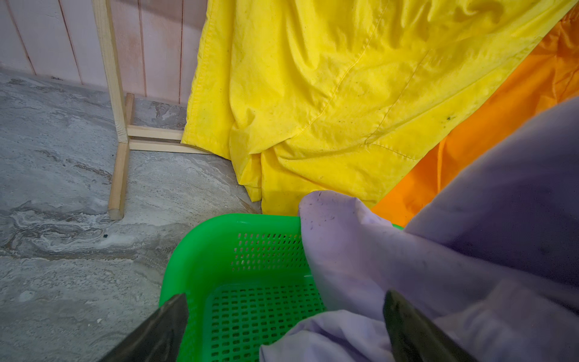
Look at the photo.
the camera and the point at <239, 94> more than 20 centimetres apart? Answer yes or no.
Yes.

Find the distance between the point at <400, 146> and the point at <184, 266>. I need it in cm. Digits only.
31.5

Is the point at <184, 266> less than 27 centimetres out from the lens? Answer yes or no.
Yes.

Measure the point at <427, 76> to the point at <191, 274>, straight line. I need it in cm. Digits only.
33.8

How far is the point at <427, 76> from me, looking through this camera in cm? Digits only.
24.8

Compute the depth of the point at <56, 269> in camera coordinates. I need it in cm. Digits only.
21.8

